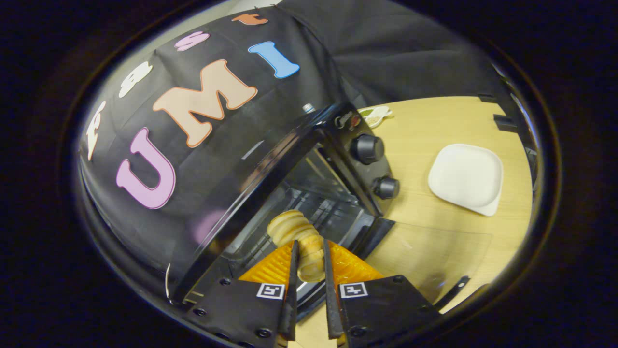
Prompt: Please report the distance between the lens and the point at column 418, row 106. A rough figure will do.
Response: 0.37 m

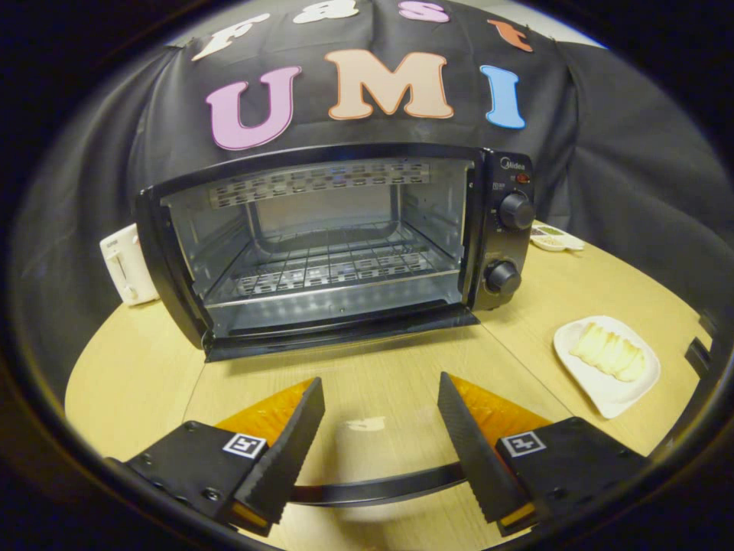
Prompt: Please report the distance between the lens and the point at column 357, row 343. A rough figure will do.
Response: 0.24 m

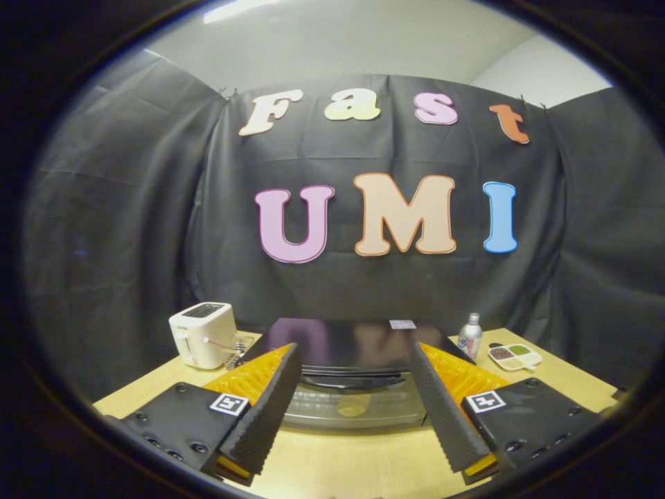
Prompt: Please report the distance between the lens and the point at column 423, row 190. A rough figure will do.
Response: 0.72 m

